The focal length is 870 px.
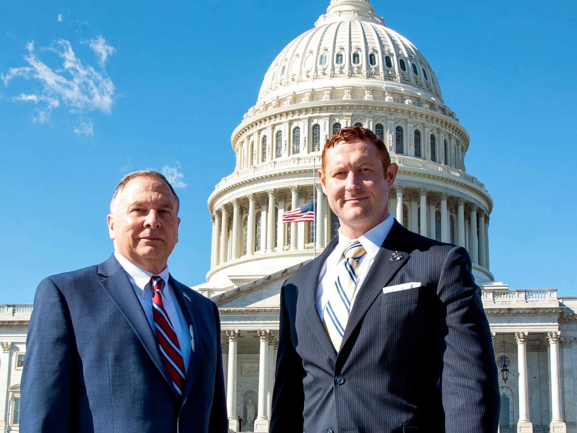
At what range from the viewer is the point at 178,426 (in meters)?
6.76

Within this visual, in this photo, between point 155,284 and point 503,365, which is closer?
point 155,284

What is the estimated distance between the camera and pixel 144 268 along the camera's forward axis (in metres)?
7.36

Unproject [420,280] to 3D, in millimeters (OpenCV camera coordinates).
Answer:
(976, 478, 6491)

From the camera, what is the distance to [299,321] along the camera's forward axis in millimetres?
7055

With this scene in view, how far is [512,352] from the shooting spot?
188 ft

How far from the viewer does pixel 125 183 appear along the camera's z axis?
746cm

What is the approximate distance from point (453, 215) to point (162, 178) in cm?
6979

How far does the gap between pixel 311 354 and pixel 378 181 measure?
4.81ft

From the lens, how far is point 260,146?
262 ft

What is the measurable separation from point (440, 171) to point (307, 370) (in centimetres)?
6842

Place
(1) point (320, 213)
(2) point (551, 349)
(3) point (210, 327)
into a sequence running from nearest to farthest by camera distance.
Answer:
(3) point (210, 327), (2) point (551, 349), (1) point (320, 213)

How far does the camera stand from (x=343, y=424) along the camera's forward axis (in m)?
6.41

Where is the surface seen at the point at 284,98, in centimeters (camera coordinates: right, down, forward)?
(-39, -1078, 7956)

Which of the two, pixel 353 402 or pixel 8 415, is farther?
pixel 8 415

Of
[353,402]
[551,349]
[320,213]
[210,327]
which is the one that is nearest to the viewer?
[353,402]

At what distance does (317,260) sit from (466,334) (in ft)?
5.58

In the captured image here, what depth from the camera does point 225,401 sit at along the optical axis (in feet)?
26.0

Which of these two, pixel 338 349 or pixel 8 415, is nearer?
pixel 338 349

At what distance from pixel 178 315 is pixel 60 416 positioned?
142 cm

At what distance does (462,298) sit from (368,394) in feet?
3.19

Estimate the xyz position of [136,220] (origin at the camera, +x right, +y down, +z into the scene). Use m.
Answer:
(-1.27, 0.03, 7.25)

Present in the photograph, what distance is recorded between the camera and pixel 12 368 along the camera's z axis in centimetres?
6177
